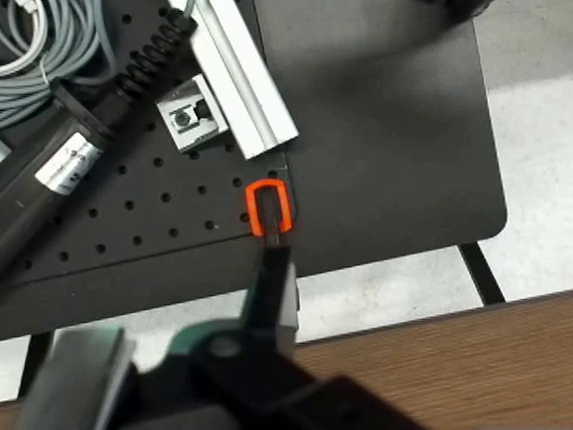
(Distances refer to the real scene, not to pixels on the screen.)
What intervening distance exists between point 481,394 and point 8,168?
1.290ft

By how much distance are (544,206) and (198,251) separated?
0.927m

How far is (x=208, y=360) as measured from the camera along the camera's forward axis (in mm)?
113

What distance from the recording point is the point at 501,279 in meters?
1.306

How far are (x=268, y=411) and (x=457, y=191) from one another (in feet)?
1.527

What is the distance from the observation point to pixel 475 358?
58.6cm

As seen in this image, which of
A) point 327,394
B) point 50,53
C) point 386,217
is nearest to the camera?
point 327,394

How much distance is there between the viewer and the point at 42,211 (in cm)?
49.2

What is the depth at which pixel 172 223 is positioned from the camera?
0.536 metres

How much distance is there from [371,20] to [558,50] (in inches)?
34.50

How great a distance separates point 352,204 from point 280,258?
397mm

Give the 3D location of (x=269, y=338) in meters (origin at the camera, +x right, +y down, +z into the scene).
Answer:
(-0.003, 0.020, 0.123)

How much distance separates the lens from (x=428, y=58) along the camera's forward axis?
530 mm

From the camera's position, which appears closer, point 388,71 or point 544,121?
point 388,71

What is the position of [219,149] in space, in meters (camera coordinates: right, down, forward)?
(-0.047, -0.047, 0.530)

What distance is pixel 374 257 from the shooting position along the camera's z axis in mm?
543

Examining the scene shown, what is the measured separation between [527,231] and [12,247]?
1.011 meters

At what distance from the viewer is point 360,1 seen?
52.8 cm

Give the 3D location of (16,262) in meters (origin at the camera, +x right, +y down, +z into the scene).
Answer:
(-0.187, 0.032, 0.539)

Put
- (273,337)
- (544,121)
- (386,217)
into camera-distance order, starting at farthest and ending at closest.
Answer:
1. (544,121)
2. (386,217)
3. (273,337)

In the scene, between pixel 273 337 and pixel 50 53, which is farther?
pixel 50 53

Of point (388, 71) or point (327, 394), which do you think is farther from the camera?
point (388, 71)

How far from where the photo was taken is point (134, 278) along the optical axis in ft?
1.784
